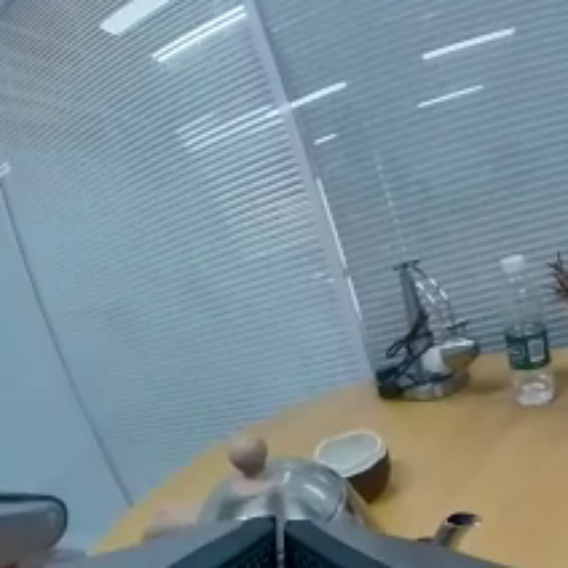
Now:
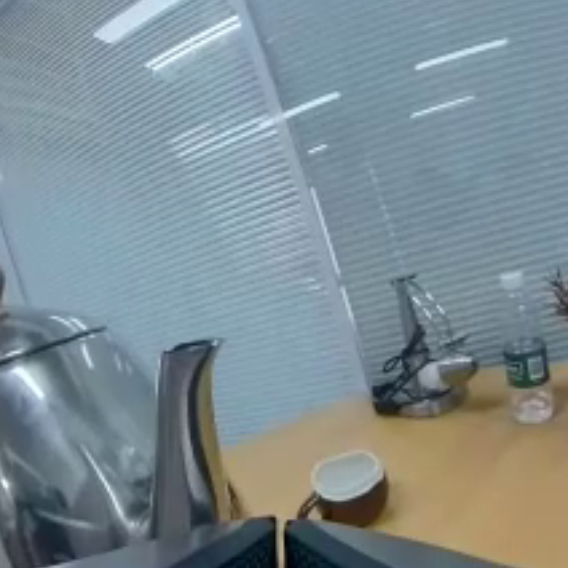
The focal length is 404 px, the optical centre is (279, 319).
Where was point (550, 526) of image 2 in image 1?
[549, 504]
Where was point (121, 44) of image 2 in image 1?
[127, 35]
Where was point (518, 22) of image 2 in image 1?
[523, 11]
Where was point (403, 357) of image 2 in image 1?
[406, 342]
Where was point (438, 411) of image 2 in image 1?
[440, 394]
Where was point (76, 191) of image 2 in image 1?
[84, 181]
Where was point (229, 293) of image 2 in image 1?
[235, 280]
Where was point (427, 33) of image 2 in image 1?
[431, 22]
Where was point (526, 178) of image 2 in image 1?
[530, 165]
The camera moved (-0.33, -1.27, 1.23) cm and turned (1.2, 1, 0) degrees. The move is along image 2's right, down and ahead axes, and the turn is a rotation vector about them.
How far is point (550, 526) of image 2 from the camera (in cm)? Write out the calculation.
Match in image 1: (549, 504)
Lens distortion: too large to triangulate
Estimated depth ≈ 34.9 cm
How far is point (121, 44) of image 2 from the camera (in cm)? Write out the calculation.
Match in image 1: (127, 35)
Lens distortion: too large to triangulate
Estimated depth ≈ 100.8 cm
